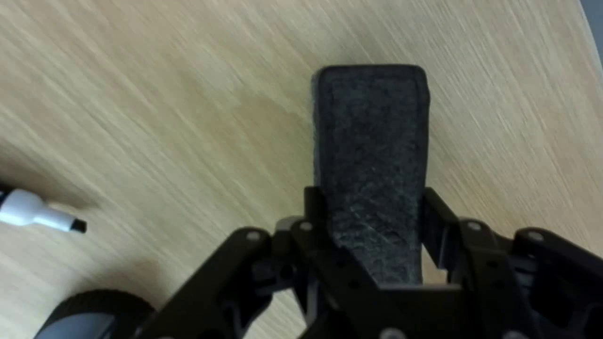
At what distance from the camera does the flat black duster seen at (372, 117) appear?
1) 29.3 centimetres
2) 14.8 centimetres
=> 2
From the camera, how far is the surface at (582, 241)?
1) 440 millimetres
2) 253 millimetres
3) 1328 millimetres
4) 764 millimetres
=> 2
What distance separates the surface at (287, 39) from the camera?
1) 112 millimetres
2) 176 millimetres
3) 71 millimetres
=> 2
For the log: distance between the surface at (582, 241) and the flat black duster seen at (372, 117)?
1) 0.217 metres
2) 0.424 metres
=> 1
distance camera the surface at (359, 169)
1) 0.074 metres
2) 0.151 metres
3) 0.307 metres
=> 2
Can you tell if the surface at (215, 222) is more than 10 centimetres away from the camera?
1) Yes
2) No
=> 1
